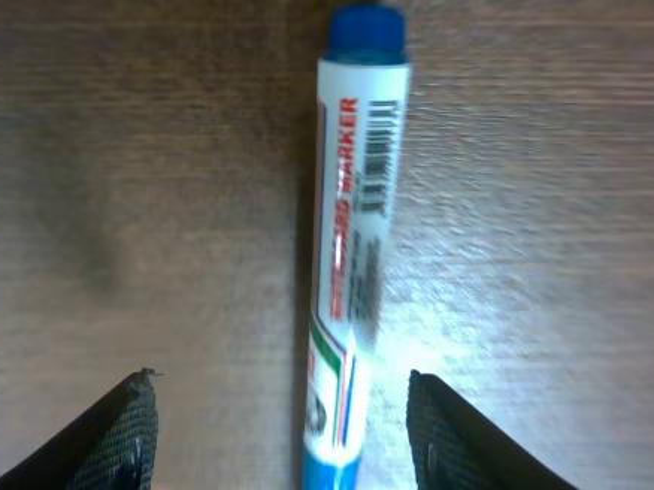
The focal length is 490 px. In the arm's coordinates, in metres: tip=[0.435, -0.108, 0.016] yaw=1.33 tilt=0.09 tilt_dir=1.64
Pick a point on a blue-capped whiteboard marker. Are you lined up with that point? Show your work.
Blue-capped whiteboard marker: pixel (365, 63)
Where the gripper would land: (276, 323)
Gap right in the picture ≈ 0.014 m
Gap up in the picture ≈ 0.061 m
Picture right, in the arm's axes = (cos(yaw), sin(yaw)) = (cos(1.33), sin(1.33)) = (0.238, 0.971)
Picture up, in the arm's axes = (-sin(yaw), cos(yaw)) = (-0.971, 0.238)
Move = gap right × picture right + gap up × picture up = 0.014 × (0.238, 0.971) + 0.061 × (-0.971, 0.238) = (-0.056, 0.028) m
New position = tip + move = (0.435, -0.108) + (-0.056, 0.028) = (0.379, -0.080) m
Length of the move = √((-0.056)² + 0.028²) = 0.063 m
Lined up (within 0.02 m)? 0.063 ≥ 0.02, so no
